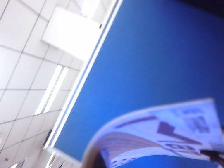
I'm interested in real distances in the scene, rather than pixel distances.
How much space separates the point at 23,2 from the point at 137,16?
2173mm

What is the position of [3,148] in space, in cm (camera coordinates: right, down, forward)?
(-164.3, 98.1, 288.2)

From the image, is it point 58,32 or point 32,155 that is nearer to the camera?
point 58,32

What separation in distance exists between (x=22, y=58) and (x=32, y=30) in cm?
40.1

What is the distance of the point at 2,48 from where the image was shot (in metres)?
2.213

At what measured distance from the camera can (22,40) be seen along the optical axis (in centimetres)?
245.4

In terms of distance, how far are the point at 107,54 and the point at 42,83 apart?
2935 mm

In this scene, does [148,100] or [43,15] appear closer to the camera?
[148,100]

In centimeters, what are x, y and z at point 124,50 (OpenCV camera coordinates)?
(3.5, -9.2, 51.4)

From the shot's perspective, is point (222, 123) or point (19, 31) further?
point (19, 31)

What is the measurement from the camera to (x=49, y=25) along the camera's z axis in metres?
2.791

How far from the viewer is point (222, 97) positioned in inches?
19.09

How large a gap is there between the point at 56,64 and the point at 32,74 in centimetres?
56.7

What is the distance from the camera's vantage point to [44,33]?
2.761 metres

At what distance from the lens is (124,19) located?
51.8cm

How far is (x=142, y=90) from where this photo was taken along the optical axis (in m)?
0.505

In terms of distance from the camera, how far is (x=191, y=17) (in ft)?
1.647
